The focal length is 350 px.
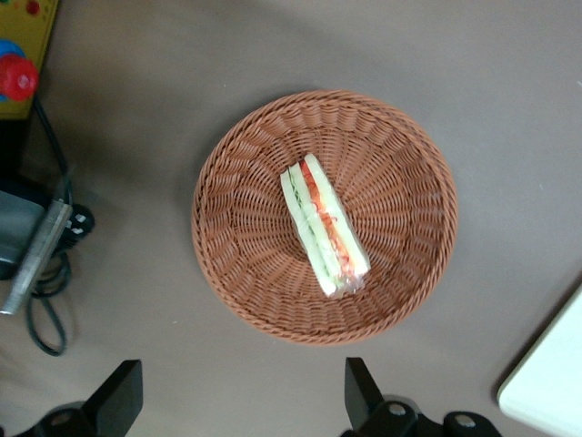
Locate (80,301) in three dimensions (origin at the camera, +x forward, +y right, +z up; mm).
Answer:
(479, -291, -108)

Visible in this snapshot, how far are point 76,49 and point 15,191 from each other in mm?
171

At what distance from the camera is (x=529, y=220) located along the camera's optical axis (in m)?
0.44

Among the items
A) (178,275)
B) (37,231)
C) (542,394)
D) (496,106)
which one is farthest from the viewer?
(542,394)

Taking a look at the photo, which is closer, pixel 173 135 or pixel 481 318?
pixel 173 135

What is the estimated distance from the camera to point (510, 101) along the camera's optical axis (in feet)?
1.32

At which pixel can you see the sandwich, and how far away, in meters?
[324,224], 0.347 meters

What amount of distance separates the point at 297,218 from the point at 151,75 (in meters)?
0.24

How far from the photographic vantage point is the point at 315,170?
14.76 inches

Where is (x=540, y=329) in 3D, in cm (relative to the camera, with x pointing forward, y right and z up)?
(48.6, 34.3, -14.7)

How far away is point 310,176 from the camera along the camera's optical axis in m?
0.37

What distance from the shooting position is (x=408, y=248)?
434 mm

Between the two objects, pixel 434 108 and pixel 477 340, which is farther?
pixel 477 340

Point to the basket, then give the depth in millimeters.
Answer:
(409,173), 402 millimeters

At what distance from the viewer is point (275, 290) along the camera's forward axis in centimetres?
45.6

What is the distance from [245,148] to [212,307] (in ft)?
0.74

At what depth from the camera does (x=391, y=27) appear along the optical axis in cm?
38.4

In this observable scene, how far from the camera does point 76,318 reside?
486 mm

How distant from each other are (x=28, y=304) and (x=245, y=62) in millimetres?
430
